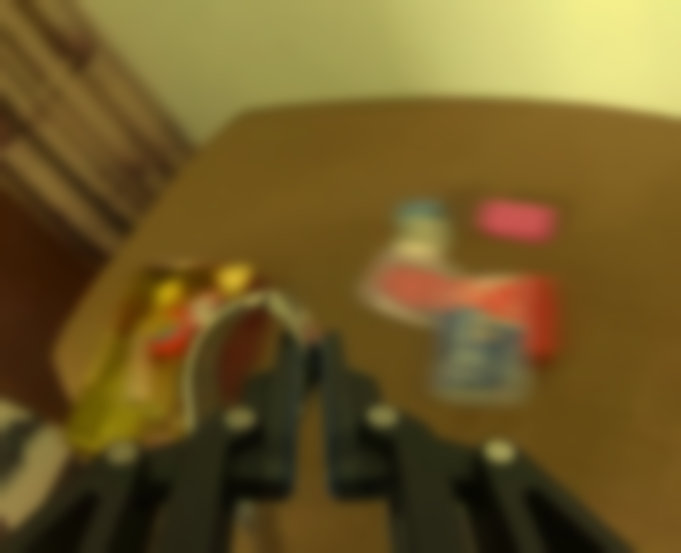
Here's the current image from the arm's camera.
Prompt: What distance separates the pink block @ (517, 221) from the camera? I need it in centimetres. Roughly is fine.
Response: 31

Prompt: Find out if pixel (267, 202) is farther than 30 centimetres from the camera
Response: yes

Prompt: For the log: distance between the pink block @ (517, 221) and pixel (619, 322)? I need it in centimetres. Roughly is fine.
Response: 13

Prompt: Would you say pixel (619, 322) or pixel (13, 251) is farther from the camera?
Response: pixel (13, 251)

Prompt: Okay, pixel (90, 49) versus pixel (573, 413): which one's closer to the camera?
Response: pixel (573, 413)

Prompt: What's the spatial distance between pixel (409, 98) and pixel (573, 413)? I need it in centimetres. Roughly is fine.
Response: 44

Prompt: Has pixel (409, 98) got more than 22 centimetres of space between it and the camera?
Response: yes

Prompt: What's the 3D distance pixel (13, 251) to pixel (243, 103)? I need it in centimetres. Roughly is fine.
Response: 85

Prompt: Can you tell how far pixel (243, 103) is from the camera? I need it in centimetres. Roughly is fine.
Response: 74

